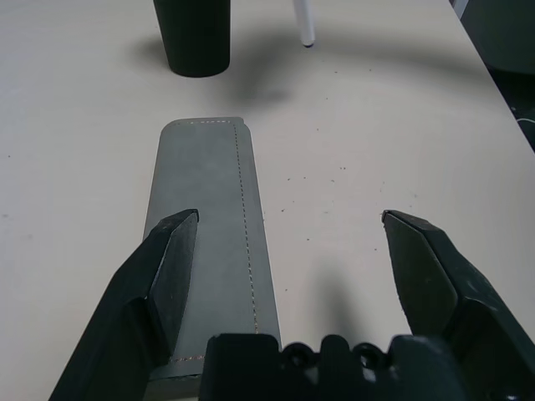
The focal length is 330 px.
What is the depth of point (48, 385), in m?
0.127
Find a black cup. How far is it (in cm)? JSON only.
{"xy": [198, 38], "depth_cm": 28.2}
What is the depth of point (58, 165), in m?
0.216
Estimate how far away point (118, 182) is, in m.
0.206
